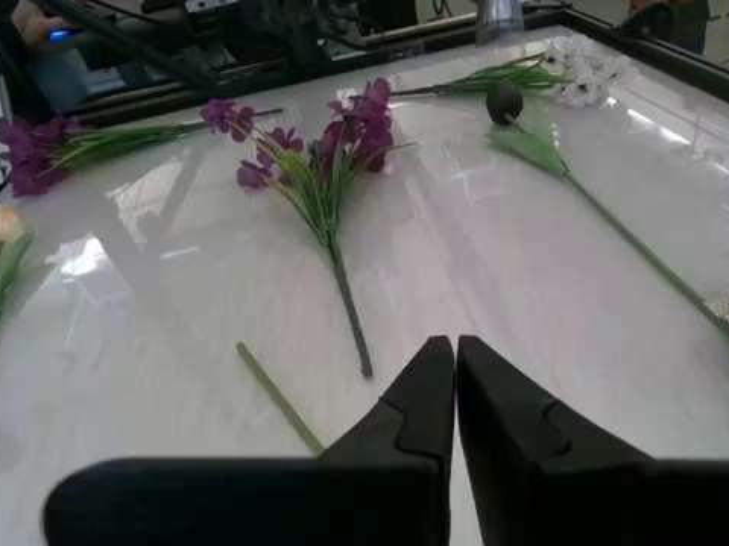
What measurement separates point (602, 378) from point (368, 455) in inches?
7.44

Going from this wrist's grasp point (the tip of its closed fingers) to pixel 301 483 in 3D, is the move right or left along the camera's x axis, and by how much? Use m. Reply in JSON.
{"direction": "left", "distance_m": 0.025}

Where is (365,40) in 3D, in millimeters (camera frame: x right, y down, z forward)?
(2, -345, 731)

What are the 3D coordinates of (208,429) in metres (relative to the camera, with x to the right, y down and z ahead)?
(-0.073, 0.074, 0.239)

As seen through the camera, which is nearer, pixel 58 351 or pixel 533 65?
pixel 58 351

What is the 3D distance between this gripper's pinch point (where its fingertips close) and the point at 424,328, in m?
0.153

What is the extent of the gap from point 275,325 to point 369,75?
49.3 centimetres

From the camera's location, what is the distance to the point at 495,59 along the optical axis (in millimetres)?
571

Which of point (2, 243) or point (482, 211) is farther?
point (2, 243)

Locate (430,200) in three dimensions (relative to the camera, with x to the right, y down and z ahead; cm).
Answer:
(4.8, -5.2, 35.3)

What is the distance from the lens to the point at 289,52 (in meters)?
0.693

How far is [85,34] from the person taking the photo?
71.6cm

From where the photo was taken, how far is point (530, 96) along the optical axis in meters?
0.459

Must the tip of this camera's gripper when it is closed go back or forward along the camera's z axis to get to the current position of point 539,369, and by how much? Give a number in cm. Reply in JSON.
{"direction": "forward", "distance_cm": 11.5}

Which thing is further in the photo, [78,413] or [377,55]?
[377,55]

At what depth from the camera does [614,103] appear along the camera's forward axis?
412 millimetres

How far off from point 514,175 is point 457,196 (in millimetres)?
47

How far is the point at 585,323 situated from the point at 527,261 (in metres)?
0.057

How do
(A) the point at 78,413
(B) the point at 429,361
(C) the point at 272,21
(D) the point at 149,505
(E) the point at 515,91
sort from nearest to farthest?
(D) the point at 149,505 < (B) the point at 429,361 < (A) the point at 78,413 < (E) the point at 515,91 < (C) the point at 272,21

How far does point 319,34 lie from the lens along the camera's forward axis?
0.685 metres

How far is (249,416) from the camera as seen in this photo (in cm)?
23.9

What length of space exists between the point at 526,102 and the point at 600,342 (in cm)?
29.7

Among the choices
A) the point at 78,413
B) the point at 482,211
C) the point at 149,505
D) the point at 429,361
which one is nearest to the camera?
the point at 149,505

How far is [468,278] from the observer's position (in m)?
0.282

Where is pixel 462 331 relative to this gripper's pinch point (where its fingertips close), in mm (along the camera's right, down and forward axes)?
(31, 11, 144)

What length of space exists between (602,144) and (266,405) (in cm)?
30.9

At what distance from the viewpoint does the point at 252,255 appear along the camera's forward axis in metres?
0.345
